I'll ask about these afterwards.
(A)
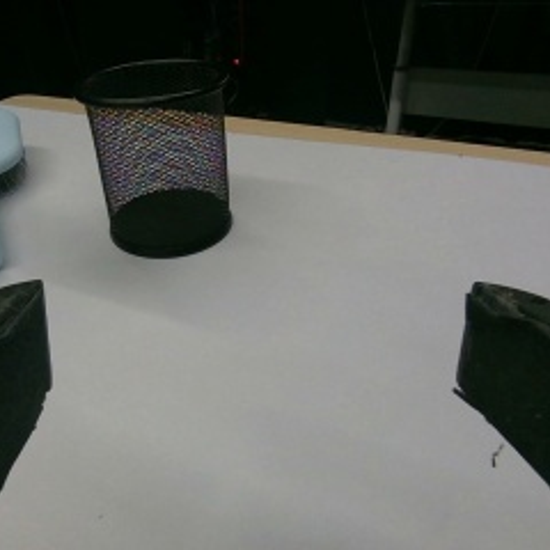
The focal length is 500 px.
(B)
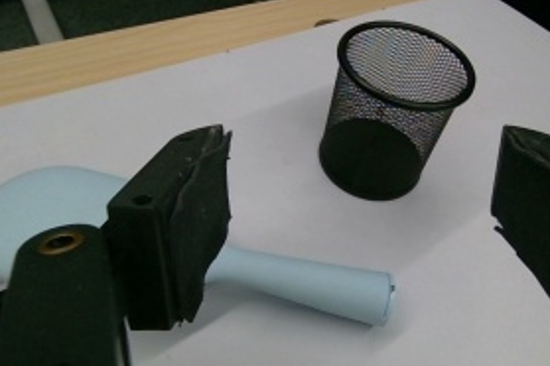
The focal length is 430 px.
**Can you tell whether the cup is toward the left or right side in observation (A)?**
left

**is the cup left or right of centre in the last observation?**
right

